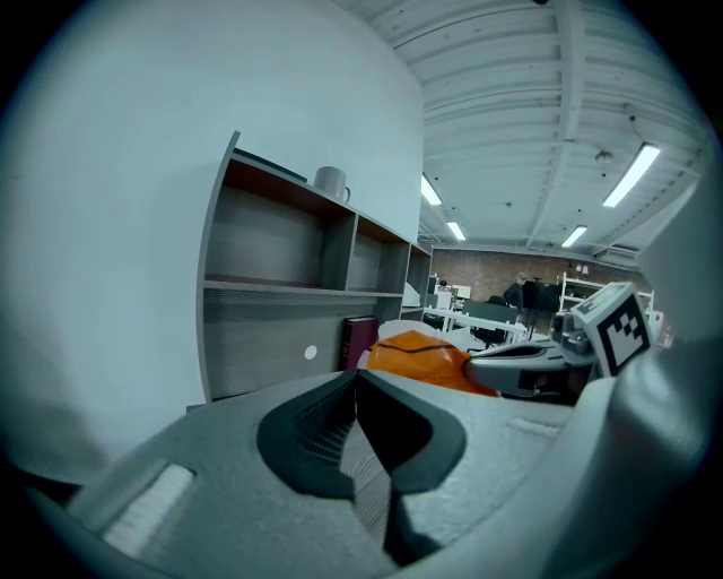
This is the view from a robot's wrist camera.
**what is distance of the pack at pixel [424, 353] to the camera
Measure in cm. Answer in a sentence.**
The pack at pixel [424, 353] has a depth from the camera of 15.4 cm.

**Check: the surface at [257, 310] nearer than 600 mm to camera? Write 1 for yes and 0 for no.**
1

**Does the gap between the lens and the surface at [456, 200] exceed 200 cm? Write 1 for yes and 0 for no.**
1

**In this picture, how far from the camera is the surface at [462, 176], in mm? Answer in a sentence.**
In this image, the depth of the surface at [462, 176] is roughly 2245 mm.

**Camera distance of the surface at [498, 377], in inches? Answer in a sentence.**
In camera coordinates, the surface at [498, 377] has a depth of 4.7 in.

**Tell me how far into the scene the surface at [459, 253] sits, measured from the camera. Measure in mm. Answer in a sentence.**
The surface at [459, 253] lies at roughly 4937 mm from the camera.

